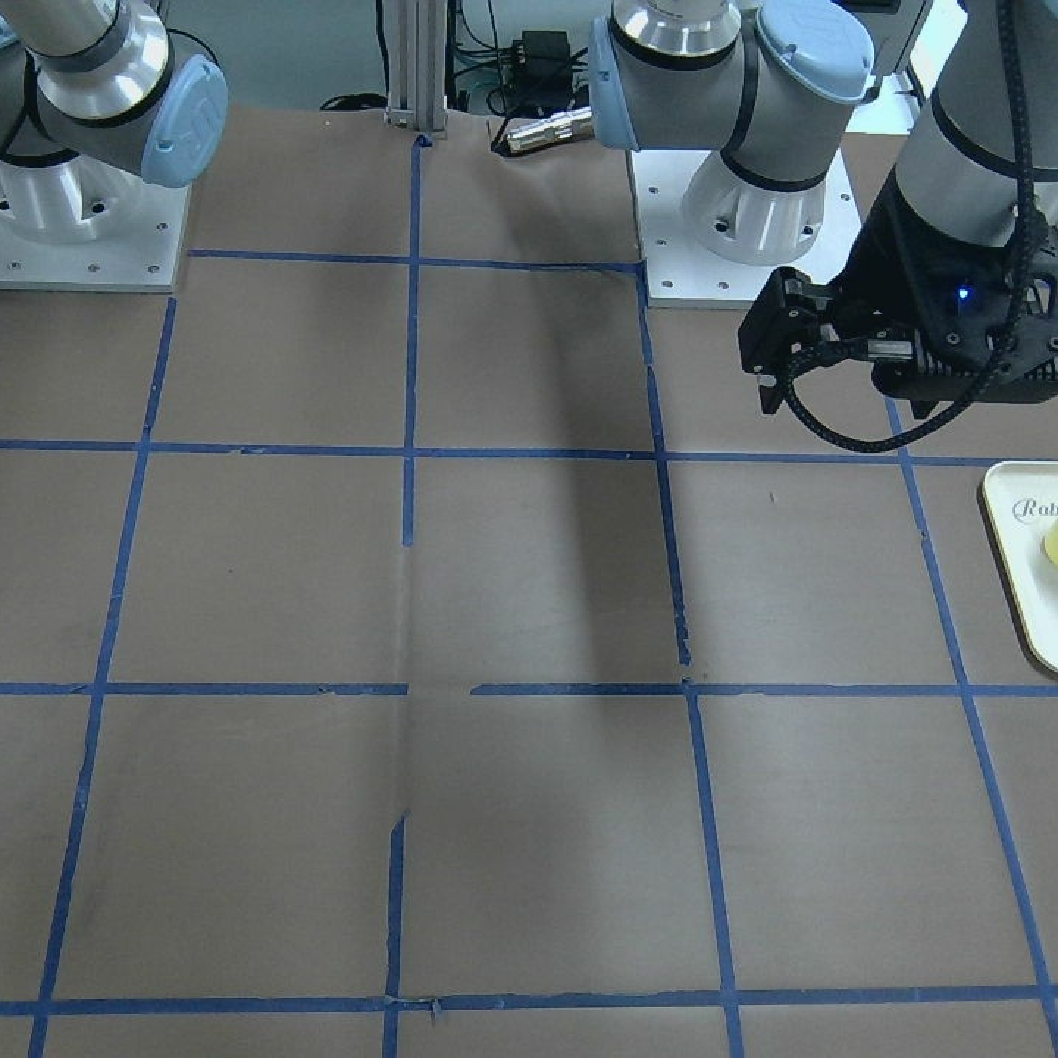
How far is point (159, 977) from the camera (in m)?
0.736
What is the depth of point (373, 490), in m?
0.947
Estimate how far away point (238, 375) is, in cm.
100.7
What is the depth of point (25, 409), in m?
0.979
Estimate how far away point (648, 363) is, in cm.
103.6
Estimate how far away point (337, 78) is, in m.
2.278
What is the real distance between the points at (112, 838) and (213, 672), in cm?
15.0
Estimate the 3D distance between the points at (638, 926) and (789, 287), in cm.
48.7
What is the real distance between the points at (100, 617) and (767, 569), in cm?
58.7
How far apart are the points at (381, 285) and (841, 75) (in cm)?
48.1
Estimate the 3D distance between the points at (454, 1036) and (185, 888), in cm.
22.7
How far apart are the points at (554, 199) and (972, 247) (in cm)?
73.6
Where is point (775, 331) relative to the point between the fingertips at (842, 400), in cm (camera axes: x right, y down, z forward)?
-6.3, -2.6, -7.8
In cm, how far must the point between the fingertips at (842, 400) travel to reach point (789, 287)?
12.1
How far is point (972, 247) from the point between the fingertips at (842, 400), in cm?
16.2
